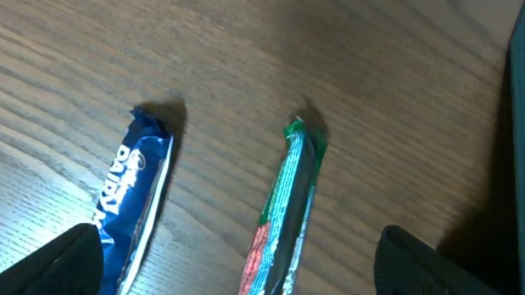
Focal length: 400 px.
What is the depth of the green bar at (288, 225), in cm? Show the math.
Real span ≈ 2.9 cm
Endpoints: (260, 218), (304, 230)
Apparent span = √((304 - 260)² + (230 - 218)²) = 46 px
Depth = focal length · real span / apparent span = 400 · 2.9 / 46 = 25.2 cm
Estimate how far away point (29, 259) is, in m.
0.073
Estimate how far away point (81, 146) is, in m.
0.263
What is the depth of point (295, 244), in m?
0.243
